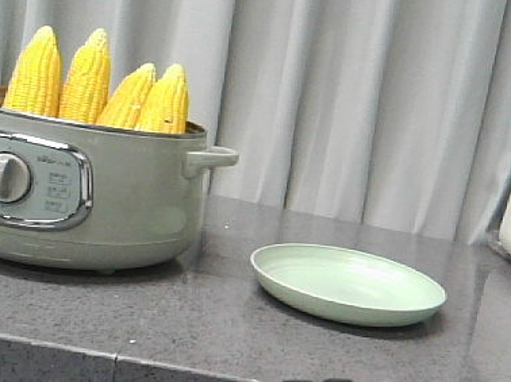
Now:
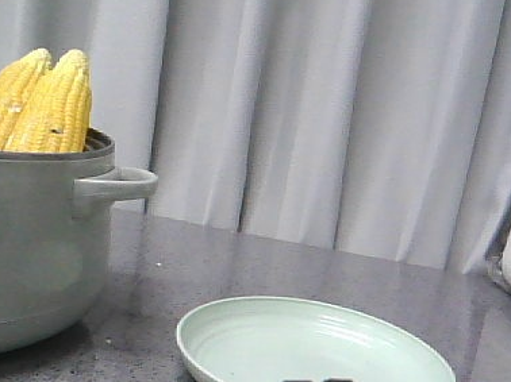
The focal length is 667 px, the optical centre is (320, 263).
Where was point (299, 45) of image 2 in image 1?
[334, 57]
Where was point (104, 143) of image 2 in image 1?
[199, 131]
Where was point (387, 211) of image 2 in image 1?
[405, 192]
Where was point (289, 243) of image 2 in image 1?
[326, 218]
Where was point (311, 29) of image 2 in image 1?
[344, 44]
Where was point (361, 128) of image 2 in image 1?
[384, 124]
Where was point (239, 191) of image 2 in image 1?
[285, 175]
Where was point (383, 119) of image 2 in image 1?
[402, 116]
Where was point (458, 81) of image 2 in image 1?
[464, 85]
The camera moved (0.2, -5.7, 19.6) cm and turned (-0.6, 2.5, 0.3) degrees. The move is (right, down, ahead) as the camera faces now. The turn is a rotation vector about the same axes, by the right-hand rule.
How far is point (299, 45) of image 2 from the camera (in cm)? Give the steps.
Same point in image 1: (334, 57)
Lens distortion: small
With the camera's turn undone = (334, 57) rotated by (0.6, -2.5, -0.3) degrees = (304, 49)
Parallax in x = 304 - 299 = 5 px, too small to triangulate
Depth ~ 83.1 cm
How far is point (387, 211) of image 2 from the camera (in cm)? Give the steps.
Same point in image 1: (405, 192)
Lens distortion: small
With the camera's turn undone = (405, 192) rotated by (0.6, -2.5, -0.3) degrees = (375, 185)
Parallax in y = 185 - 211 = -26 px
Pixels from centre = 185 - 263 = -78 px
Depth = (focal length * move down - pixels from centre * move ahead) / parallax = (667 * (-5.7) - (-78) * 19.6) / (-26) = (-3801.9 - (-1528.8)) / (-26) = -2273.1 / (-26) = 87.4 cm
